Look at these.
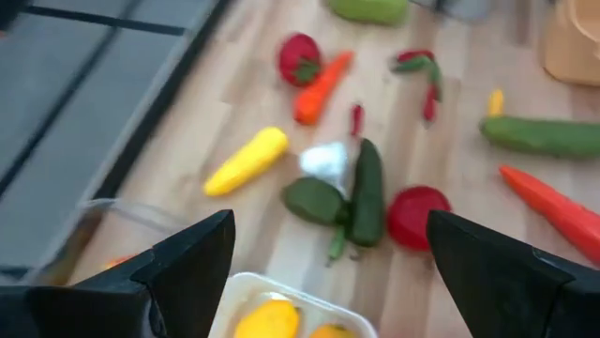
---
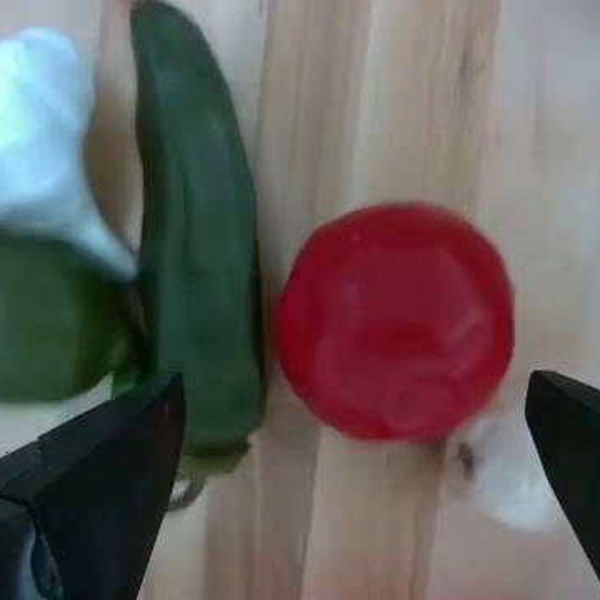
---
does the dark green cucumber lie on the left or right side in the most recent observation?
left
